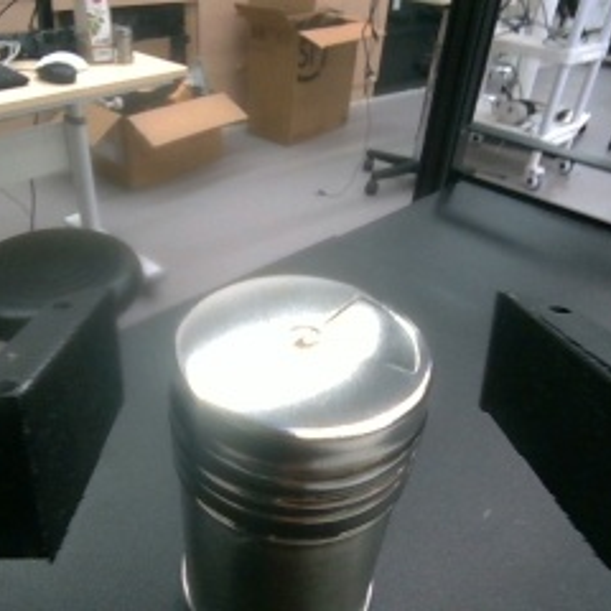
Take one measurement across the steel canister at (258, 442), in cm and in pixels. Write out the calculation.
True size ≈ 3.4 cm
Edge pixels: (176, 442), (411, 442)
Size in pixels = 411 − 176 = 235 px
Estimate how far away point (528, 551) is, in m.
0.143
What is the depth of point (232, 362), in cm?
8.0
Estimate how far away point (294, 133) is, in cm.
265.1
